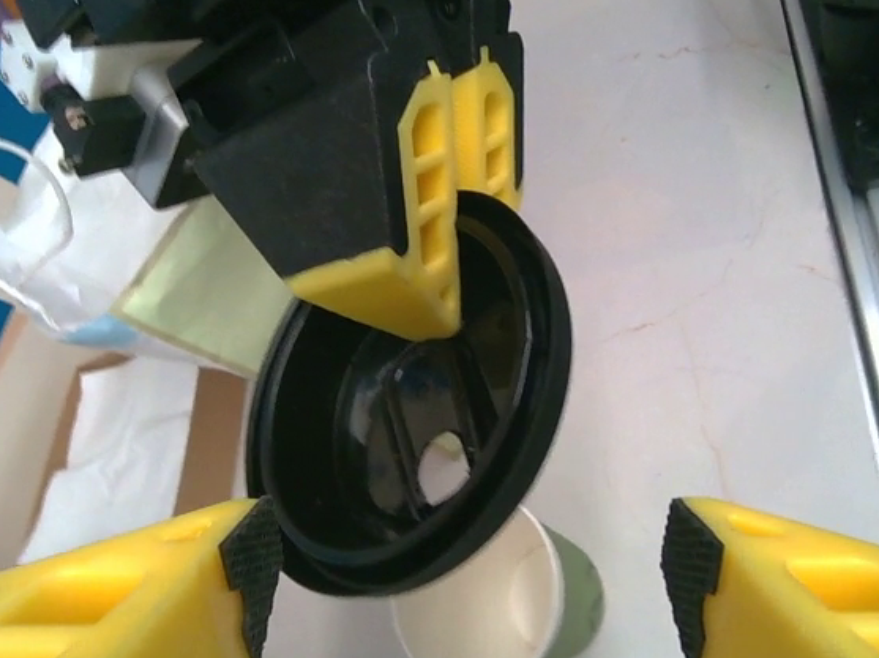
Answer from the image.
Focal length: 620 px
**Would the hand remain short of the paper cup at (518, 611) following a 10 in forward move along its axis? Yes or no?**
no

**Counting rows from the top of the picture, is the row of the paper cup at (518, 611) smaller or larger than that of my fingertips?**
larger

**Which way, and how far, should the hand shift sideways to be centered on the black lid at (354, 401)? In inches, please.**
left: 1.2 in

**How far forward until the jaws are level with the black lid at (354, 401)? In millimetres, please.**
69 mm

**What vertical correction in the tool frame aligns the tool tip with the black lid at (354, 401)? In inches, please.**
down: 1.0 in

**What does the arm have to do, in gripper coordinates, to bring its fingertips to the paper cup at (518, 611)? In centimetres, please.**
right: 3.4 cm, down: 26.4 cm and forward: 18.9 cm

